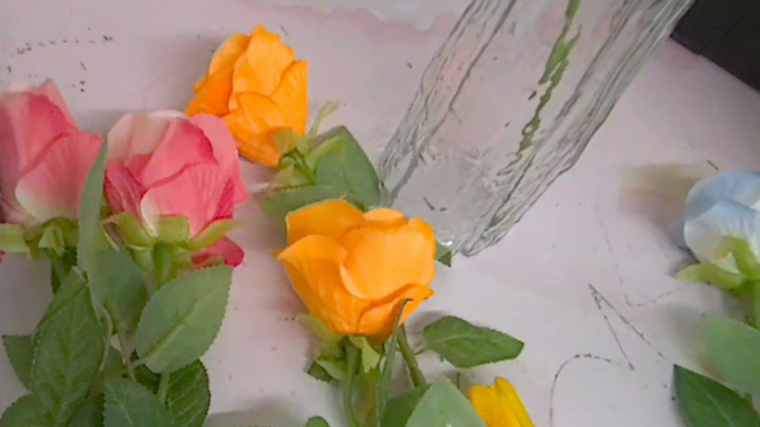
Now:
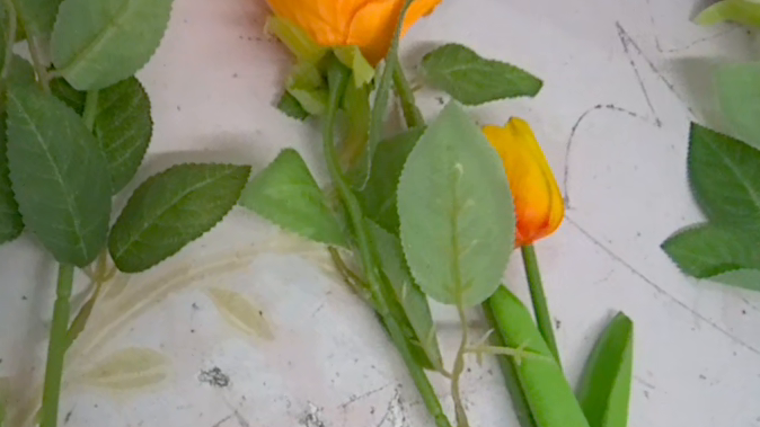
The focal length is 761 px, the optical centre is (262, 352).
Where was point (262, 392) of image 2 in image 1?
out of view
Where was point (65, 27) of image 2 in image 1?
[146, 326]
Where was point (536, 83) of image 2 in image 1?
[518, 346]
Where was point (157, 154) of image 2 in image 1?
[214, 417]
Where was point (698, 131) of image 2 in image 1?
[681, 370]
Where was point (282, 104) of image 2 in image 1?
[311, 370]
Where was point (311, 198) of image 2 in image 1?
out of view
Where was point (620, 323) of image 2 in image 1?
out of view
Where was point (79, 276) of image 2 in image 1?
out of view
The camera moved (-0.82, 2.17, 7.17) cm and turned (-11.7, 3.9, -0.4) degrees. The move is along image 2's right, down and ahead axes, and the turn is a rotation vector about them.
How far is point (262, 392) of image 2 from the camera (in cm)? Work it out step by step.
Match in image 1: out of view, so can't triangulate
Depth ≈ 25.5 cm
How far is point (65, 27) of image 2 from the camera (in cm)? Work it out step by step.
Match in image 1: (146, 326)
Lens distortion: small, but non-square pixels can throw off triangulation
Depth ≈ 24.9 cm
